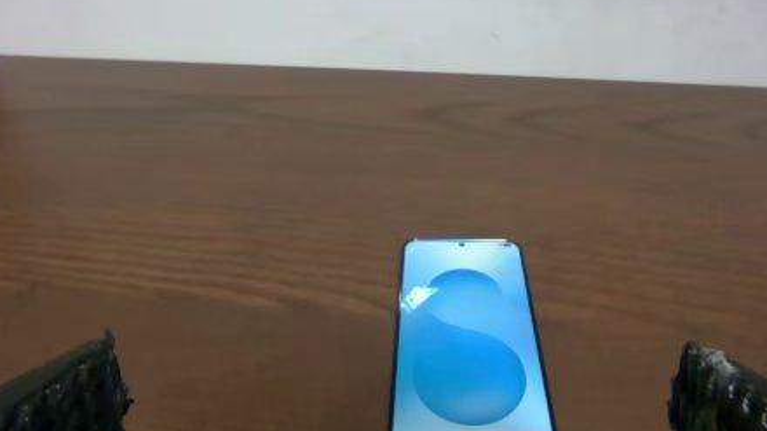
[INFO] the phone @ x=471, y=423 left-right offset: 2.9 centimetres right
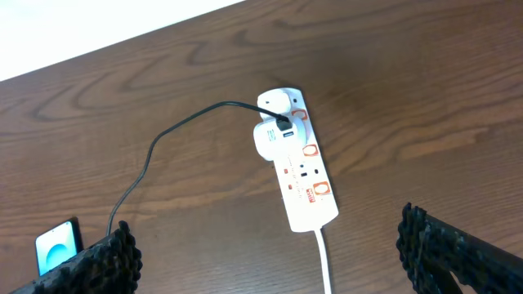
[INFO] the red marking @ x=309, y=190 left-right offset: 6.4 centimetres right
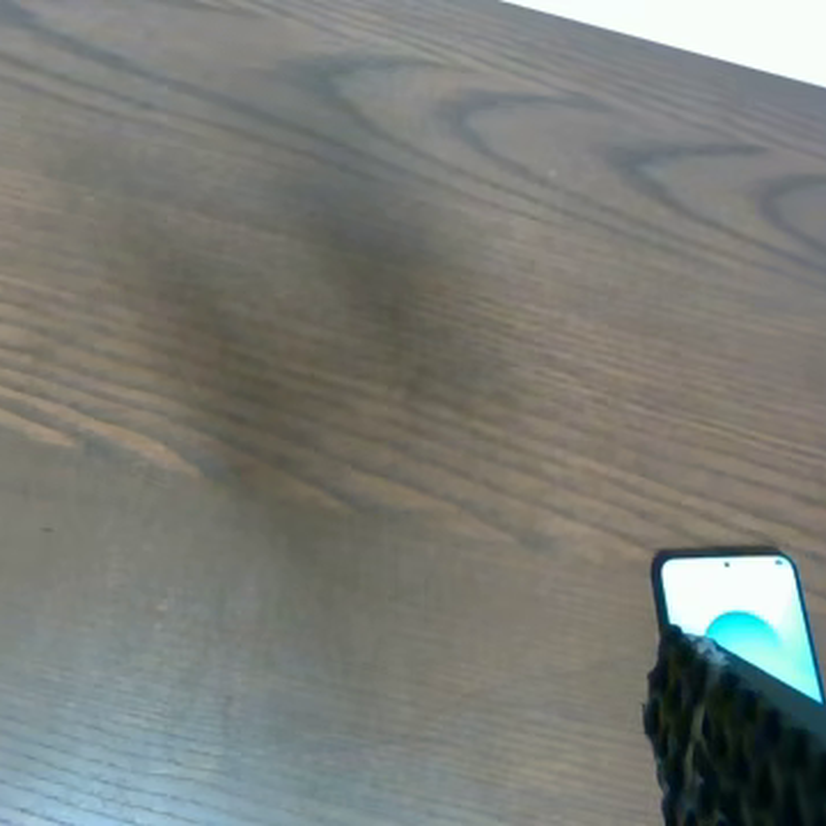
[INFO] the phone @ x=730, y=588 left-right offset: 20.5 centimetres right
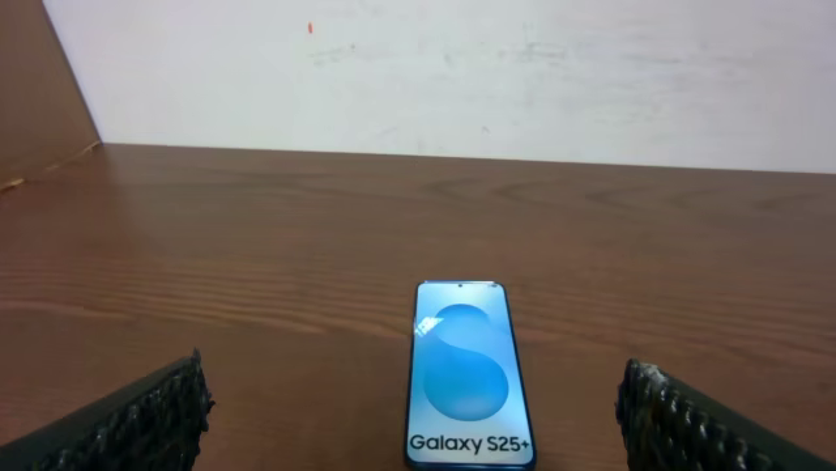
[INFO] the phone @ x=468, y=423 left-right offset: 2.9 centimetres right
